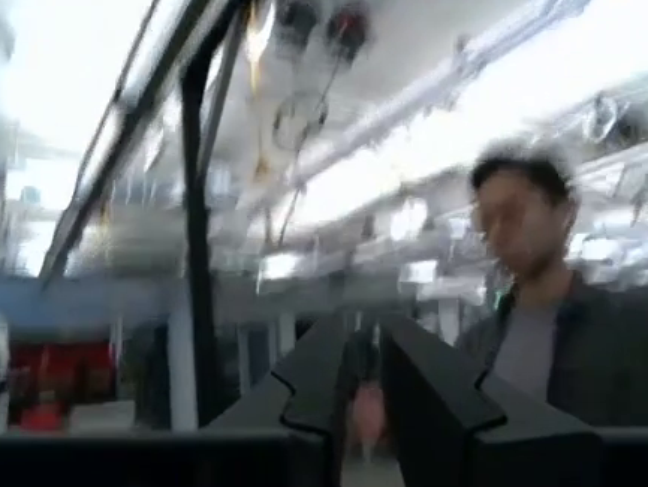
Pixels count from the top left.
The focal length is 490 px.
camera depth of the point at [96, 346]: 4.0 m
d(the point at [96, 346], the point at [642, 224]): 4.7 m
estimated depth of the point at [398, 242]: 4.4 m
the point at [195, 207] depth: 1.0 m
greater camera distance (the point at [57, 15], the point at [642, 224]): the point at [642, 224]
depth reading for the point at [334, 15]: 2.9 m
